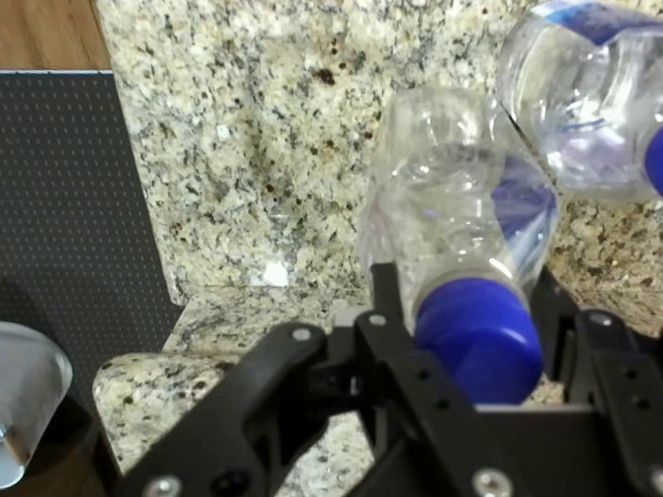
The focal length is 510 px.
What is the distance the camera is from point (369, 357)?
0.111 m

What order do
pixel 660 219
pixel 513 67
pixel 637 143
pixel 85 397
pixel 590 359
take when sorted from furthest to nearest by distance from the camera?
pixel 85 397
pixel 660 219
pixel 513 67
pixel 637 143
pixel 590 359

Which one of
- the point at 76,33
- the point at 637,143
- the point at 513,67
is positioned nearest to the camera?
the point at 637,143

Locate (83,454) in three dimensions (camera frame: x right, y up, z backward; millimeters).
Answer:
(-806, -676, -1727)

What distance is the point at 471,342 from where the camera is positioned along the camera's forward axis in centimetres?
11.6

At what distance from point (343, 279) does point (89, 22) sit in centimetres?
108.8

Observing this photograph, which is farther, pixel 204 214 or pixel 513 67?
pixel 204 214

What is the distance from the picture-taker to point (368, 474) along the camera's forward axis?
0.082 meters

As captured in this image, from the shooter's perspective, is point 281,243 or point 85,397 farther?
point 85,397

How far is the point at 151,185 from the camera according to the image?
357mm

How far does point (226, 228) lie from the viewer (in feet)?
1.211

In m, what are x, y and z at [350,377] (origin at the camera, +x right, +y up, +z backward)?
(0.005, -0.030, -0.118)

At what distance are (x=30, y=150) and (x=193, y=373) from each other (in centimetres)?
124.7

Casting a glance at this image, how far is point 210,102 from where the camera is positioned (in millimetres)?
323

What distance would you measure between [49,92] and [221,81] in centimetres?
112.1

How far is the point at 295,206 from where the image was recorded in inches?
13.96

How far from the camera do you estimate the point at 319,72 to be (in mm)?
307

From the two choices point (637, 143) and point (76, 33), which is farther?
point (76, 33)

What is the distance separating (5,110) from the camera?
1.266 meters

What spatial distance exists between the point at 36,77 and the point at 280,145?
1144 mm

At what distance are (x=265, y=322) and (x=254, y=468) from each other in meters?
0.276

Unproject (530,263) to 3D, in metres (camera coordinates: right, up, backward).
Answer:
(0.060, -0.004, -0.148)

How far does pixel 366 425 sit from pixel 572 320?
2.35 inches
